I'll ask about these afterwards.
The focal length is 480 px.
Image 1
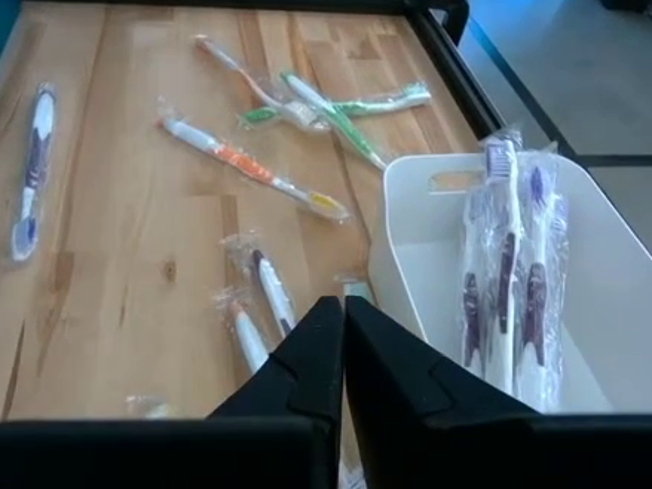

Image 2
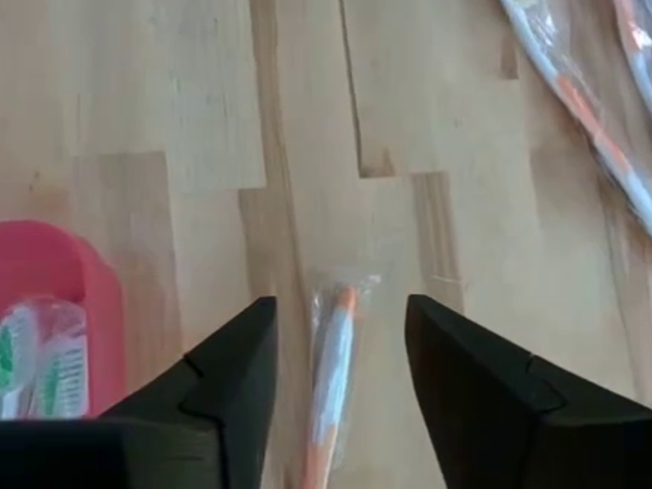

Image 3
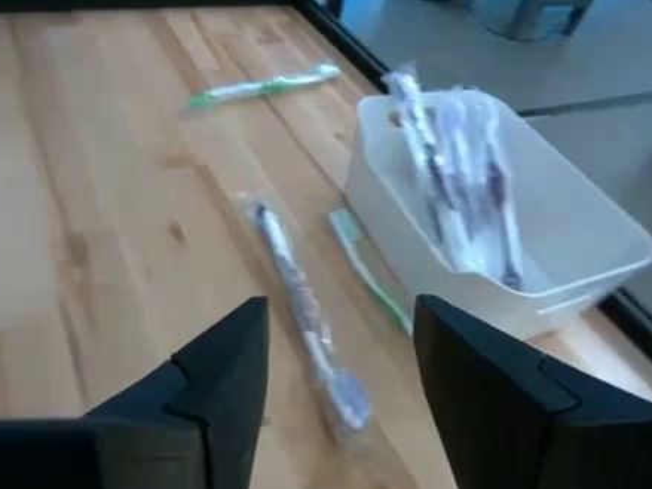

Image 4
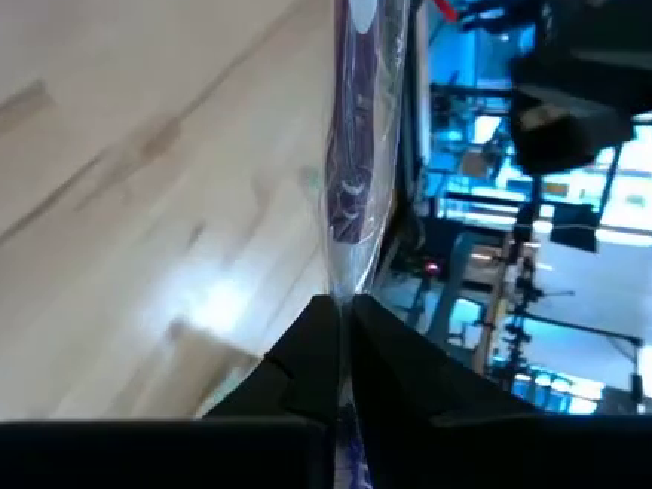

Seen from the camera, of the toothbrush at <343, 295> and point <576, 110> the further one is point <576, 110>.
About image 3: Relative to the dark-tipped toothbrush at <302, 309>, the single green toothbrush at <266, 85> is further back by 0.17 metres.
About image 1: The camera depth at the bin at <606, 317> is 0.30 metres.
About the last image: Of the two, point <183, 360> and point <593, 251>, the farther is point <593, 251>.
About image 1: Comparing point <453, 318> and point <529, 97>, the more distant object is point <529, 97>.
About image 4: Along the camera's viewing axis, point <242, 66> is 0.33 metres out.
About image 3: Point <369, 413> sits 0.27 metres from the camera.
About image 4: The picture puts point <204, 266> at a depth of 0.32 metres.
